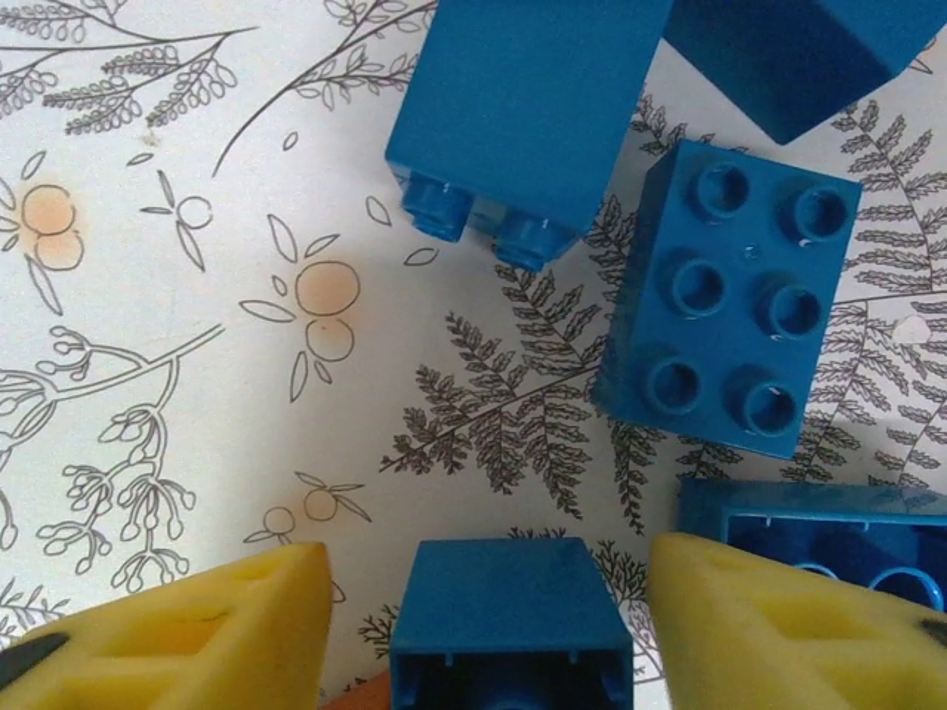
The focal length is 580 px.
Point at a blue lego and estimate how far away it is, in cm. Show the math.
Pixel: (508, 621)
Edge pixels: (397, 624), (622, 624)
Size in the image = 622 - 397 = 225 px
Real size: about 3.1 cm
Distance from the camera = focal length * real size / size in the image = 580 * 3.1 / 225 = 8.0 cm
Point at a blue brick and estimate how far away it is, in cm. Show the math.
Pixel: (524, 89)
Edge pixels: (416, 69), (620, 142)
Size in the image = sqrt((620 - 416)^2 + (142 - 69)^2) = 217 px
Real size: about 3.1 cm
Distance from the camera = focal length * real size / size in the image = 580 * 3.1 / 217 = 8.3 cm
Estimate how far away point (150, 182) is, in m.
0.113
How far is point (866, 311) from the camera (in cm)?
11.4
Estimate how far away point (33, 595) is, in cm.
11.7
